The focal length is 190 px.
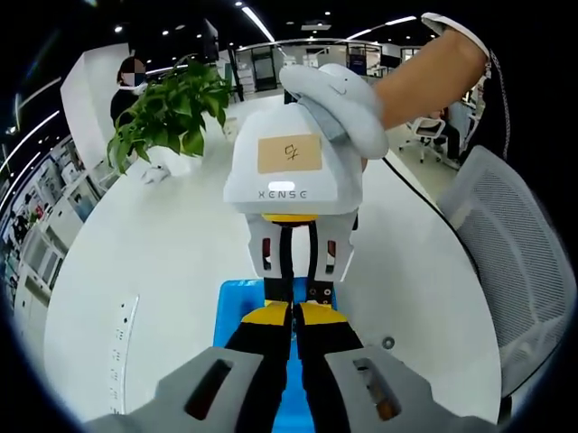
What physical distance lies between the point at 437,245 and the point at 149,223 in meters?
0.60

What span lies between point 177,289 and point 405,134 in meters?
3.08

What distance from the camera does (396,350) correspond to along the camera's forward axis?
0.517ft

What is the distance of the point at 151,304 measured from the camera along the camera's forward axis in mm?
221

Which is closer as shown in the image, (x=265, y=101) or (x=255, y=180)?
(x=255, y=180)

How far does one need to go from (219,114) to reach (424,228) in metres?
0.55

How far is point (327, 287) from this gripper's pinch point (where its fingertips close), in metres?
0.04

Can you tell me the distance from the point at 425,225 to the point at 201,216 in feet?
1.41

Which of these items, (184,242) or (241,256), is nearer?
(241,256)

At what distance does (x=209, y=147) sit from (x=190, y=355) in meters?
0.67

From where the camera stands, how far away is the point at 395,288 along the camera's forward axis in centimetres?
21.6

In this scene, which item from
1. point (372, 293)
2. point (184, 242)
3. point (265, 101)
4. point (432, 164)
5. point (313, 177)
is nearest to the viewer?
point (313, 177)

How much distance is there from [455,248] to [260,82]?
6268mm

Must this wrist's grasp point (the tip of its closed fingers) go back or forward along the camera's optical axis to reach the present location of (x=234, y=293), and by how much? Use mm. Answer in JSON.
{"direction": "forward", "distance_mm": 83}

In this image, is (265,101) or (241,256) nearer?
(241,256)

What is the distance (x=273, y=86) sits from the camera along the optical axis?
189.64 inches

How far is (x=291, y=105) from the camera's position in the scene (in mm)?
75

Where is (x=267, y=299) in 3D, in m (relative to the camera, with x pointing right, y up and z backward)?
(-0.022, -0.071, -0.153)

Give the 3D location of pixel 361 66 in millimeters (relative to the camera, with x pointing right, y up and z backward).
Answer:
(1981, 4364, -3946)

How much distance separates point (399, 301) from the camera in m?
0.20

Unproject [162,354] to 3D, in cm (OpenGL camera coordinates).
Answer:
(-18.1, -19.1, -16.4)

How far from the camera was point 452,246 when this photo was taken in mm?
239

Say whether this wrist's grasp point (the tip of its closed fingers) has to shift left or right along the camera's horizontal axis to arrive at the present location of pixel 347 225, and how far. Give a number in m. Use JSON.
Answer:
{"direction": "right", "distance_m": 0.036}

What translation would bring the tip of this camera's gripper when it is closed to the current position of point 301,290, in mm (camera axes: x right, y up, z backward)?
(6, -21, -84)

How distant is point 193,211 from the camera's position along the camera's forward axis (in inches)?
14.72

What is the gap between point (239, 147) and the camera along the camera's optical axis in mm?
78

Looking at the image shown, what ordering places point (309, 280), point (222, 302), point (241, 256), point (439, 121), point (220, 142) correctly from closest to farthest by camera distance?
point (309, 280)
point (222, 302)
point (241, 256)
point (220, 142)
point (439, 121)
